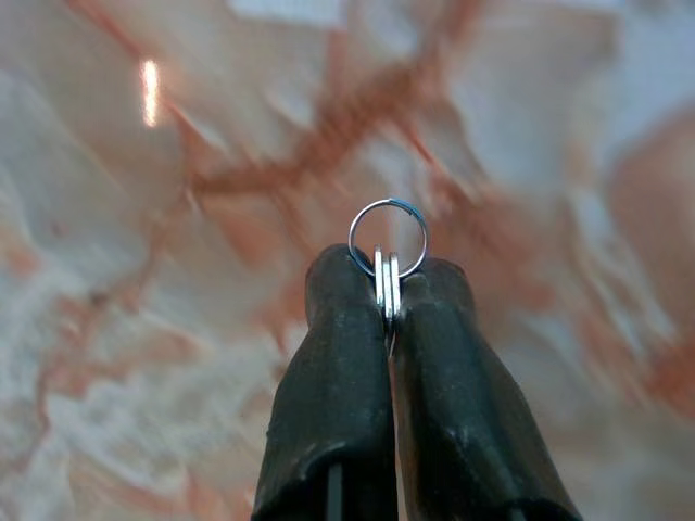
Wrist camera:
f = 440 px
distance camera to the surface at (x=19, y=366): 19.6 cm
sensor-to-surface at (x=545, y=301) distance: 11.6 cm
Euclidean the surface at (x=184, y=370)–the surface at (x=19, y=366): 9.0 cm
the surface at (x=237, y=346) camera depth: 15.4 cm
